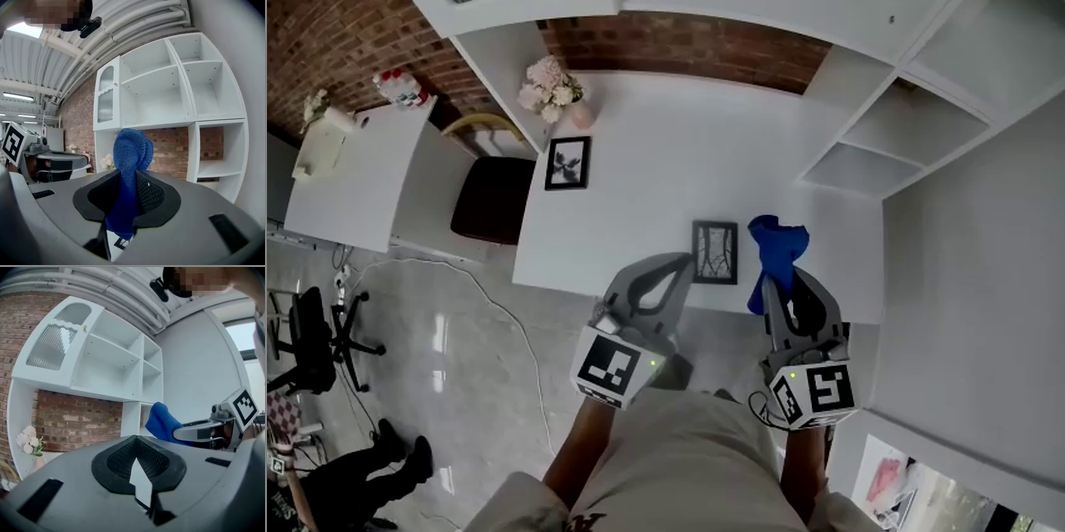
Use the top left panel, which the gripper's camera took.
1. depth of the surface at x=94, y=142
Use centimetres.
111.2
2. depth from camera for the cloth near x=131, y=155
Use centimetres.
10.8
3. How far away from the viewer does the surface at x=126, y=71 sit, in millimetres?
576
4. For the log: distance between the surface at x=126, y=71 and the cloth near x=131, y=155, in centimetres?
73.3
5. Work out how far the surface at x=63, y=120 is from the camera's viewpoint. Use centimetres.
201.3
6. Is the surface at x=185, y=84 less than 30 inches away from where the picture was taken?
Yes
